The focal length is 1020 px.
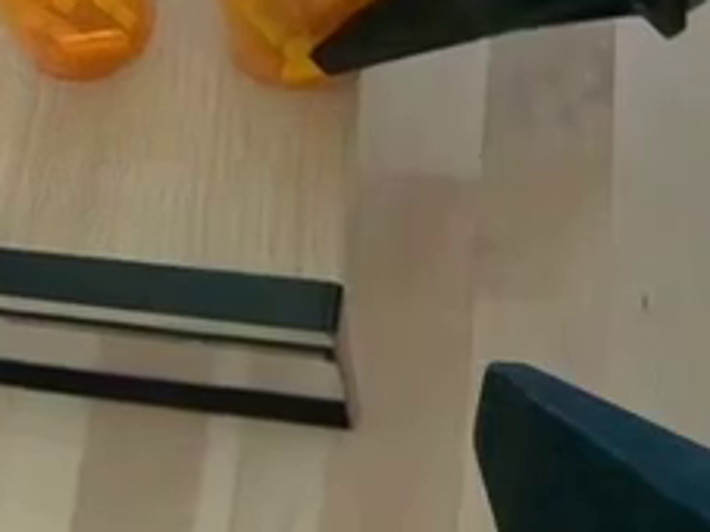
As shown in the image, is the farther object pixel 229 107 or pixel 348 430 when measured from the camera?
pixel 348 430

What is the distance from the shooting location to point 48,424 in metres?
0.385

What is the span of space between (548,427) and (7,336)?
33.7 centimetres

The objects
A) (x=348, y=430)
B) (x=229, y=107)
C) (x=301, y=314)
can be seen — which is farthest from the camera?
(x=348, y=430)

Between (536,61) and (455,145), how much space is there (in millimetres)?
48

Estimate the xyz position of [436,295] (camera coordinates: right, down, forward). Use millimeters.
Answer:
(29, 11, 402)

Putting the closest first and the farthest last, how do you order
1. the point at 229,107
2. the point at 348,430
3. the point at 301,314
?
1. the point at 301,314
2. the point at 229,107
3. the point at 348,430

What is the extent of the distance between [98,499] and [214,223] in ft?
0.547

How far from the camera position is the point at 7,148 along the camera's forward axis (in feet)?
0.873

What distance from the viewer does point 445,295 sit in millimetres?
402

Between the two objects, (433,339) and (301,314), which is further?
(433,339)

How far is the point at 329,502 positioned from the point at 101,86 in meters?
0.183

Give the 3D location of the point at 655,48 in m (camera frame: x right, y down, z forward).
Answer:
(0.115, -0.086, 0.430)

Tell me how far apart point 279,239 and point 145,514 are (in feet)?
0.546

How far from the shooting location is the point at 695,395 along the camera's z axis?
0.392 metres

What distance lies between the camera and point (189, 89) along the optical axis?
271 mm

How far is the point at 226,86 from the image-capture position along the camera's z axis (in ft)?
0.892

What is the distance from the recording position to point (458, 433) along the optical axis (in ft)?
1.271

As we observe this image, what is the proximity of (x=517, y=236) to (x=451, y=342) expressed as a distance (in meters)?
0.049

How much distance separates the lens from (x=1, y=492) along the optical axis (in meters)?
0.377

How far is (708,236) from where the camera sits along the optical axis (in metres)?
0.408

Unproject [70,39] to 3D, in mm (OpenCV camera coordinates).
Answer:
(-72, -58, 249)
